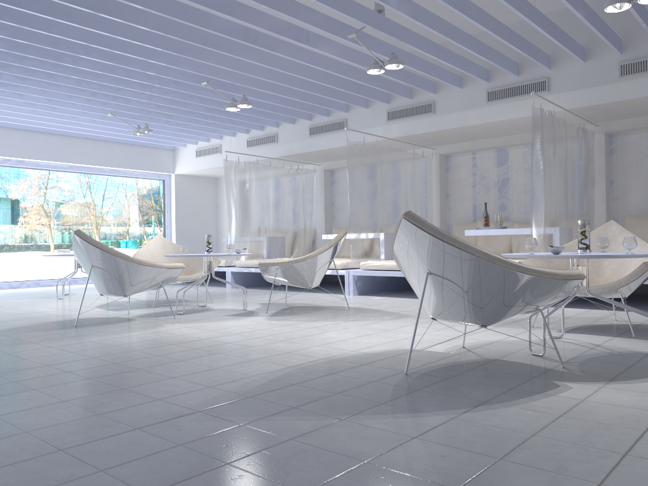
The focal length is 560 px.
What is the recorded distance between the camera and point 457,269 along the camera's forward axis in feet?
8.31

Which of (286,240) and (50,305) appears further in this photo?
(286,240)

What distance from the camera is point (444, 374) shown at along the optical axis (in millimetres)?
2570

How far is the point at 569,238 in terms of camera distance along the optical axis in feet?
19.5

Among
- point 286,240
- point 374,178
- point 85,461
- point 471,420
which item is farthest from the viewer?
point 286,240

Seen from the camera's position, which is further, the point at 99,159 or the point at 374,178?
the point at 99,159

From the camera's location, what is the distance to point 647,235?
626 cm

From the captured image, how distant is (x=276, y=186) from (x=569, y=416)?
7.25 meters

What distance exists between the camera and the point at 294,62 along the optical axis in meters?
6.08

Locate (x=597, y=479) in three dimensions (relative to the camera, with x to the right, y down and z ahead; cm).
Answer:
(69, 60, 142)

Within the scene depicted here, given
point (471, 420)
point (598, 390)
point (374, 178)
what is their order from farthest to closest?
point (374, 178), point (598, 390), point (471, 420)

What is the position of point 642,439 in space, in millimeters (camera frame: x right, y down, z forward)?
(964, 594, 1698)

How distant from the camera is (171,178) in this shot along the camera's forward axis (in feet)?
35.3

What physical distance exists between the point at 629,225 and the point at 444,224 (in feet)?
8.13

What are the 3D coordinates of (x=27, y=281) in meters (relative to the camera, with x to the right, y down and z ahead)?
(-4.64, 0.61, 8.78)

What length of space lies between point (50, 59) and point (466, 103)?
4.55 metres

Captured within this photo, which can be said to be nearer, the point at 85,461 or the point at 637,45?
the point at 85,461

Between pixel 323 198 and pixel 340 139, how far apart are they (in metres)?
1.71

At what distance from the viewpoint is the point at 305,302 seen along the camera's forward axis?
232 inches

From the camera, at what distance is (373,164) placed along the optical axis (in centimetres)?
702

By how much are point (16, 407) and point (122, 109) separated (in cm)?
615

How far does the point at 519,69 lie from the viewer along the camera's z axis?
6280 millimetres

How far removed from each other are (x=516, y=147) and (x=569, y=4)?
3267 mm
